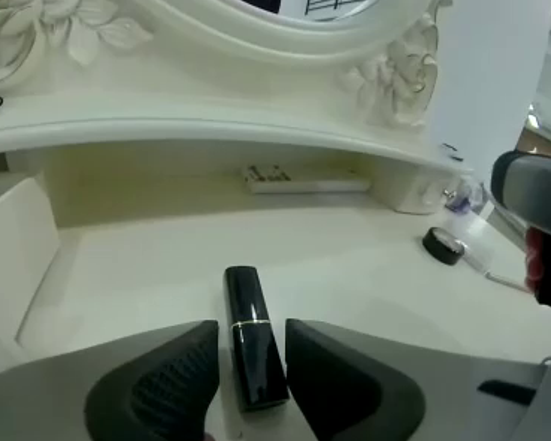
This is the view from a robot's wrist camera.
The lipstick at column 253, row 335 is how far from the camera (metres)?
0.104 metres

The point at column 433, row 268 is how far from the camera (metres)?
0.214 metres

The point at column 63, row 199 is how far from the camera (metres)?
0.160 metres

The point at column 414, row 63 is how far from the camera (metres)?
0.286 metres

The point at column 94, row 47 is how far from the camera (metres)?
0.134 metres

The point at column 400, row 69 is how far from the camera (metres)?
0.286 metres

